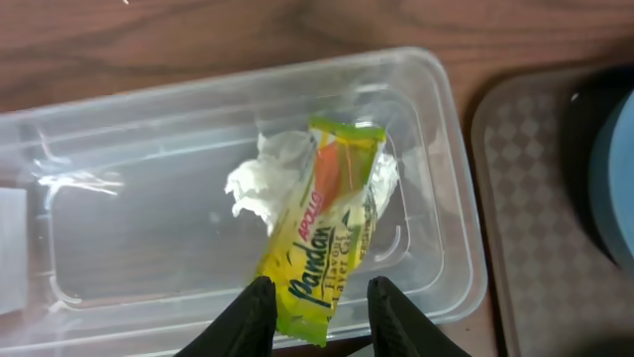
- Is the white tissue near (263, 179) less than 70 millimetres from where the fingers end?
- no
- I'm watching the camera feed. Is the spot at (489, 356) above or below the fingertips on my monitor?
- below
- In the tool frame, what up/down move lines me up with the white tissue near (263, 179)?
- down by 32 millimetres
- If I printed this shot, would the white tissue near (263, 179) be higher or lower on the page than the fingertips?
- higher
